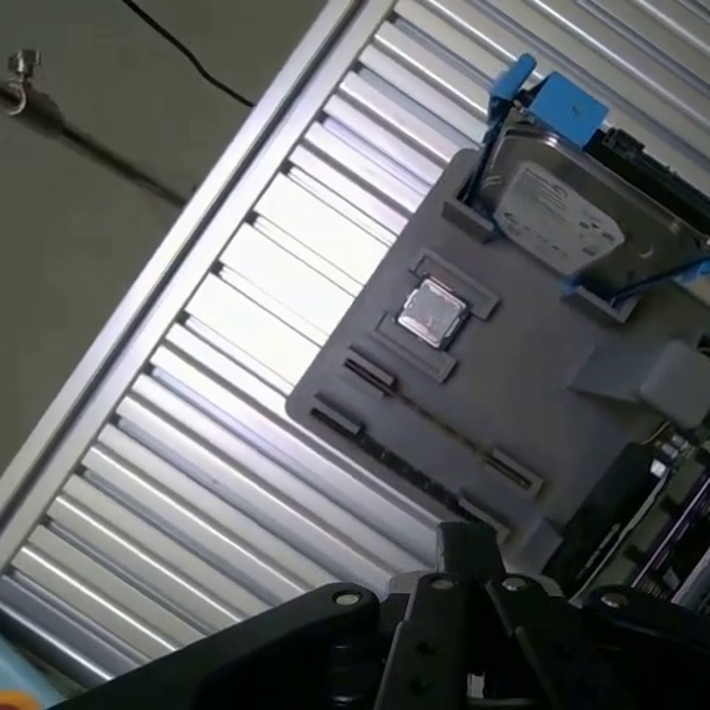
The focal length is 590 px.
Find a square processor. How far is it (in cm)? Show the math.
Location: (431, 314)
Edge pixels: (408, 296), (457, 329)
Span in the image = √((457 − 408)² + (329 − 296)²) = 59 px
Actual span ≈ 3.6 cm
Distance from the camera = focal length × actual span / span in the image = 590 × 3.6 / 59 = 36.0 cm
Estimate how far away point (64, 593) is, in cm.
37.7
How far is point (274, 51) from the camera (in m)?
1.09
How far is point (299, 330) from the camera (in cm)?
37.8
